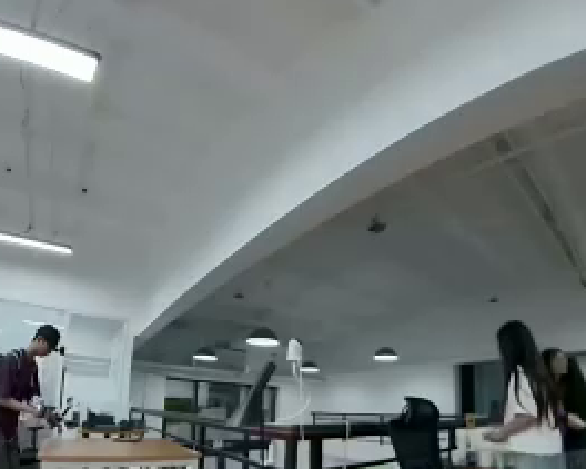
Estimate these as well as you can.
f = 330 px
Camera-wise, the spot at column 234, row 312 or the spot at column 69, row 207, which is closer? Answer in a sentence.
In this photo, of the spot at column 234, row 312 and the spot at column 69, row 207, the one closer to the camera is the spot at column 69, row 207.
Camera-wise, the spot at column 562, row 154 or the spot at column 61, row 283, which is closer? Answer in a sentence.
In this photo, of the spot at column 562, row 154 and the spot at column 61, row 283, the one closer to the camera is the spot at column 562, row 154.
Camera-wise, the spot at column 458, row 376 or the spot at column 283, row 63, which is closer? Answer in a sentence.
In this photo, of the spot at column 458, row 376 and the spot at column 283, row 63, the one closer to the camera is the spot at column 283, row 63.
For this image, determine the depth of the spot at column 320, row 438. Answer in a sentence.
The distance between the lens and the spot at column 320, row 438 is 1.38 m.
